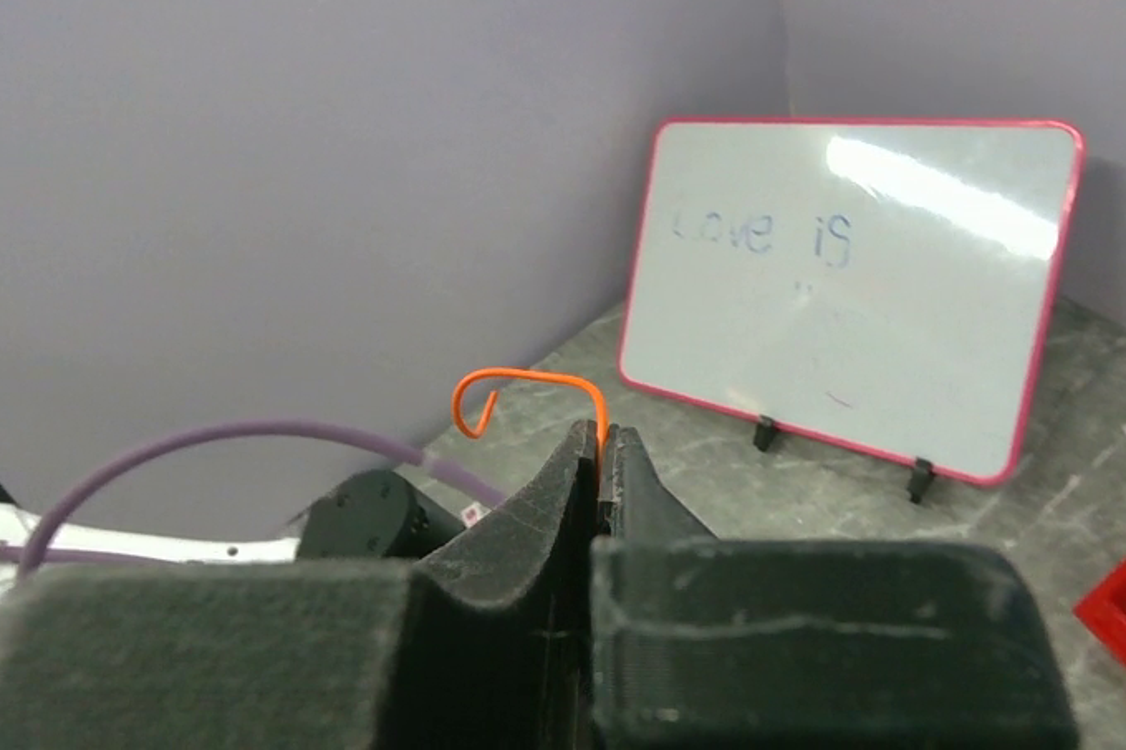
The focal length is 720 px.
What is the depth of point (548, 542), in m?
0.084
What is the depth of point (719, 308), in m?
0.746
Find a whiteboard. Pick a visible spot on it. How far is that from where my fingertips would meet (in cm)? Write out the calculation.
Where the fingertips would meet: at (607, 439), depth ≈ 14.9 cm
Whiteboard: at (843, 290), depth ≈ 66.8 cm
Ahead = object depth − fingertip depth = 66.8 − 14.9 = 51.9 cm
Right of the fingertips ≈ 19.9 cm
Down from the fingertips ≈ -7.3 cm
Distance = √(ahead² + right² + down²) = √(51.9² + 19.9² + (-7.3)²) = 56.1 cm
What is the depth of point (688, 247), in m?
0.769
